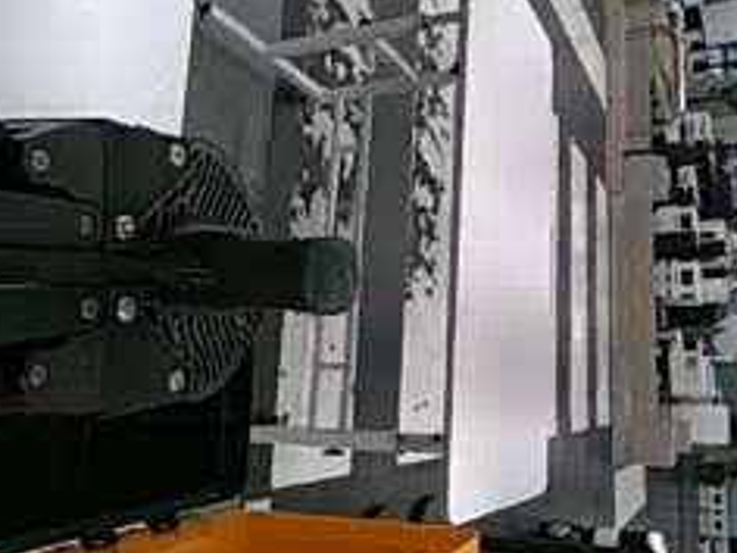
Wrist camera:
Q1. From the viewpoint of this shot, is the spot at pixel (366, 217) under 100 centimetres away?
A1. No.

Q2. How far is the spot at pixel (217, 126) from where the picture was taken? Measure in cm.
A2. Approximately 177.4 centimetres.

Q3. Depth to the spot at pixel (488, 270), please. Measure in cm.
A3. It's 133.0 centimetres away.

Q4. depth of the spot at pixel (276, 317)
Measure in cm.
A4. Depth: 195.3 centimetres.

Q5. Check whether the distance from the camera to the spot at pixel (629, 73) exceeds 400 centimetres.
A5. Yes.

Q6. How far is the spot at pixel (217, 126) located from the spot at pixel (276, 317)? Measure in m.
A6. My estimate is 0.537 metres.

